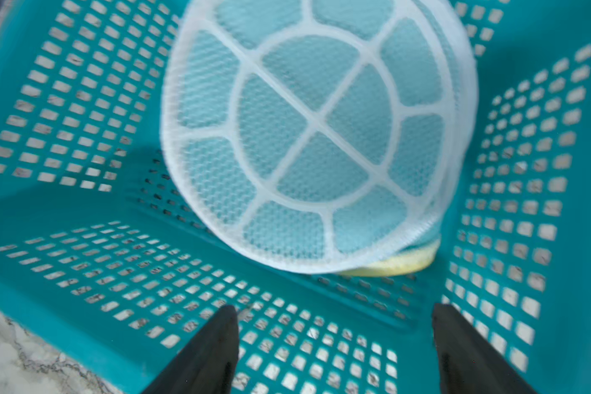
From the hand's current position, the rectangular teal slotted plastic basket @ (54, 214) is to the left.
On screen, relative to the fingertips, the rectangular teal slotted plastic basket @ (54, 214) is higher.
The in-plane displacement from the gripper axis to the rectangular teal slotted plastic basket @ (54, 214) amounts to 19.9 cm to the left and 3.3 cm down.
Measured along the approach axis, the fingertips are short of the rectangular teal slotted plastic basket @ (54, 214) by 10.2 cm.
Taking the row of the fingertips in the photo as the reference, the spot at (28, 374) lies below it.
